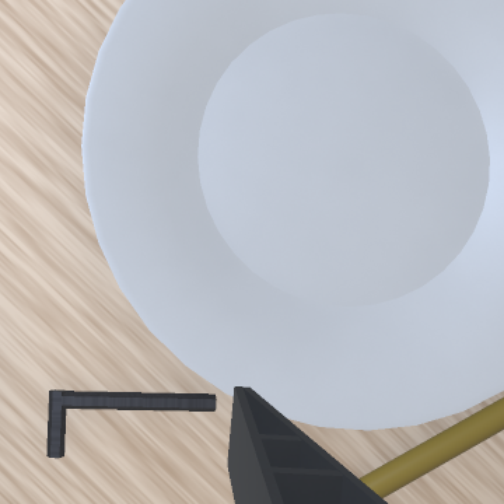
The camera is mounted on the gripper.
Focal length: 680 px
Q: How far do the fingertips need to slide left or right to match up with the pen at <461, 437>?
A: I'd say 13.0 cm to the right.
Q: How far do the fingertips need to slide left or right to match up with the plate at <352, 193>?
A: I'd say 9.2 cm to the right.
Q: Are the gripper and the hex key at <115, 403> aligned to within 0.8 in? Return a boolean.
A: false
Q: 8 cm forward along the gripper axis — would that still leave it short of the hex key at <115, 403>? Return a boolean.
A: true
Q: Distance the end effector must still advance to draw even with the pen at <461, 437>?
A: 10.2 cm.
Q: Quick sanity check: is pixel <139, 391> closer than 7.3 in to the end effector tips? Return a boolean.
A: true
